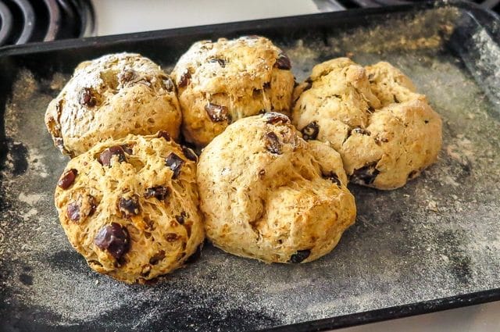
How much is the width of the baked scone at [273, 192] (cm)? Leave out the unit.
9.0
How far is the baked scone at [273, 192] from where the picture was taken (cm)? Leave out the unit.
44.4
